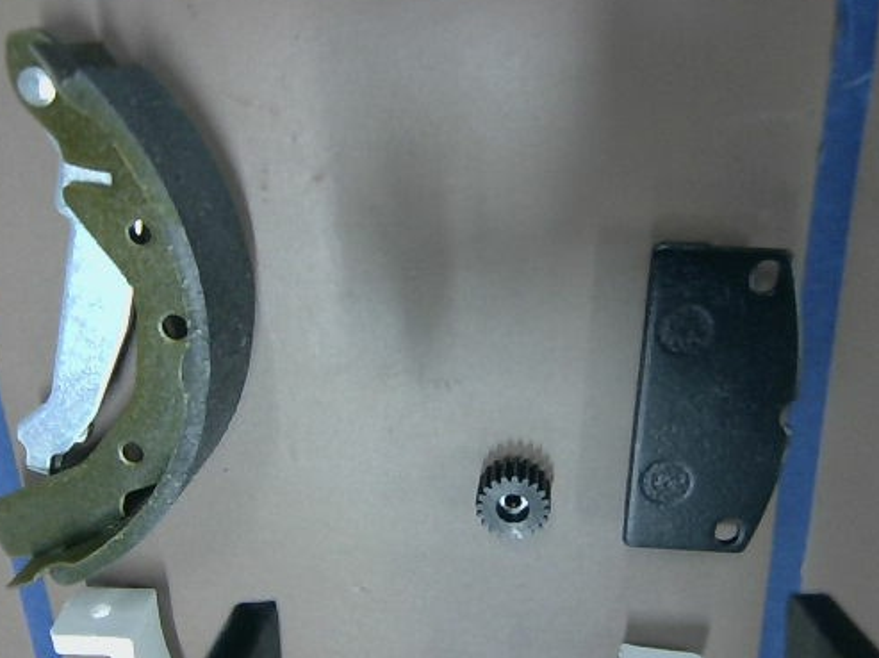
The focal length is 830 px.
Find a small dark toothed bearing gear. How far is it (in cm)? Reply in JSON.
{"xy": [512, 503], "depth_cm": 24.1}
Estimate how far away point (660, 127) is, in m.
0.21
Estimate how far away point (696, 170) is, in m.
0.21
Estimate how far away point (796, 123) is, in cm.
20.4
